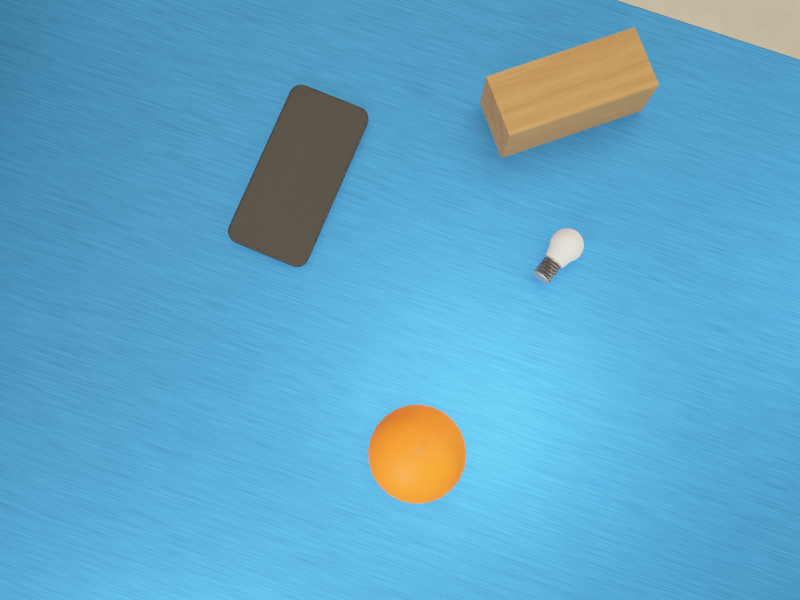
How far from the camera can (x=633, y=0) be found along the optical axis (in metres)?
1.66

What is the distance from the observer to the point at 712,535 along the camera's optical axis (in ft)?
2.63

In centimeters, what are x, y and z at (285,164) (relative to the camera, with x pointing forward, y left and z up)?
(84.2, 9.5, 11.2)

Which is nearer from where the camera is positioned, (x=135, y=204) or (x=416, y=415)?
(x=416, y=415)

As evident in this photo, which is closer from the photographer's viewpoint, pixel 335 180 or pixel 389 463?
pixel 389 463

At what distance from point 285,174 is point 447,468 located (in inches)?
10.92

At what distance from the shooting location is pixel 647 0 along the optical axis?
166.1 centimetres

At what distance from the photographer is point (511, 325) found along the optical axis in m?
0.83

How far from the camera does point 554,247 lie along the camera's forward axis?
0.82m

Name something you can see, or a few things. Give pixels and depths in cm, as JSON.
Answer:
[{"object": "bulb", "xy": [559, 253], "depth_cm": 81.6}]

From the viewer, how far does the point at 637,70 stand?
0.81 meters

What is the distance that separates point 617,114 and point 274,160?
0.29 meters

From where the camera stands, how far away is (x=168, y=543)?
2.612 ft

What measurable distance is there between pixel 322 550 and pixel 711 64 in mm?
519

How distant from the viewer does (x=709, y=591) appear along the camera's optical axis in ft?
2.61

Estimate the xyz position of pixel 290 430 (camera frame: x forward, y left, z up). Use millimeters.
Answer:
(812, 87, -104)

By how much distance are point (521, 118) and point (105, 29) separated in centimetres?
36.4
